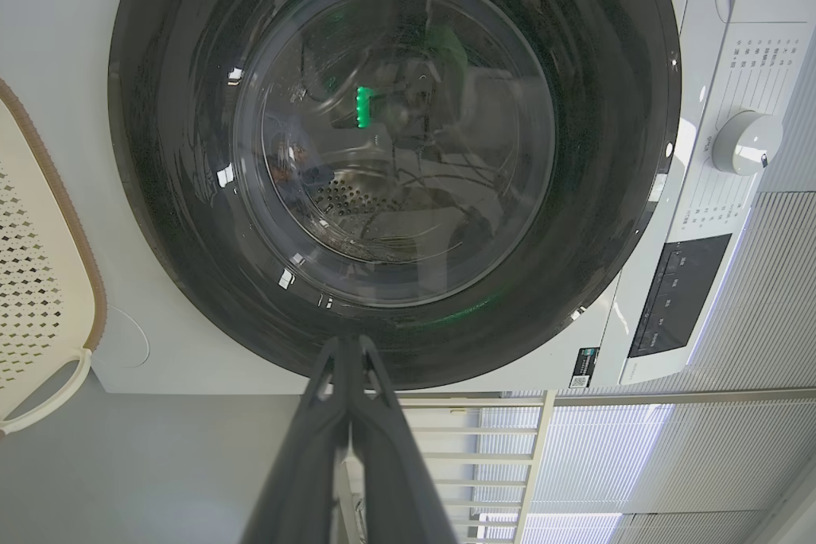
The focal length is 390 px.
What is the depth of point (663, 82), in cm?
26.8
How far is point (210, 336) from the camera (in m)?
0.48
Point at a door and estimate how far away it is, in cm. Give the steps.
Position in the image: (185, 239)
Opposite edges: (126, 194), (647, 194)
Span in the image = 647 - 126 = 521 px
Real span ≈ 44.8 cm
Distance from the camera = focal length × real span / span in the image = 390 × 44.8 / 521 = 33.5 cm
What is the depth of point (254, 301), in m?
0.40
